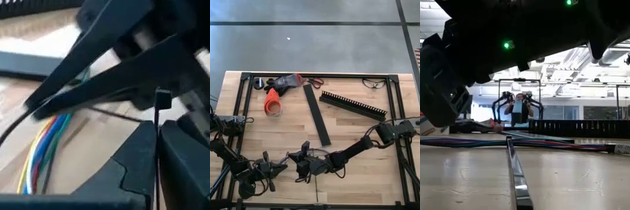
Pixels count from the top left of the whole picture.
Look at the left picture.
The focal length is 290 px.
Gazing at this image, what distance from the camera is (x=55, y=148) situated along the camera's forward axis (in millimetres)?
241

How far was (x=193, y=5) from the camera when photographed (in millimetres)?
152

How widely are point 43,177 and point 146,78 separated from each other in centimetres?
11.4

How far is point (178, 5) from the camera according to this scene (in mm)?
152

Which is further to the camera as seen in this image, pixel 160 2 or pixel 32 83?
pixel 32 83

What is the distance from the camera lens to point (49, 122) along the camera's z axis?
0.249m

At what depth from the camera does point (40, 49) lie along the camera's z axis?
407 millimetres

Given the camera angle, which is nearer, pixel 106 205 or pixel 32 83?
pixel 106 205

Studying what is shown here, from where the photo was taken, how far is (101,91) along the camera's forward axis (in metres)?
0.138

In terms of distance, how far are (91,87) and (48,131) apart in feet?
0.388

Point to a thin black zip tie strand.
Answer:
[157,115]

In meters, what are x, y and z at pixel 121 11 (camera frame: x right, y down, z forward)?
(0.008, -0.047, 0.145)

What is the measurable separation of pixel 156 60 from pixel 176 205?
8.3 centimetres

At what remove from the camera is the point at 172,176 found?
0.081m

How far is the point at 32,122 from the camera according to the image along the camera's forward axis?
0.268 meters

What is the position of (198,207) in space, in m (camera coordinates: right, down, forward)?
(0.020, 0.022, 0.062)

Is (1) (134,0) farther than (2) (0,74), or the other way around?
(2) (0,74)

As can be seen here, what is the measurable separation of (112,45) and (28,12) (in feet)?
1.440
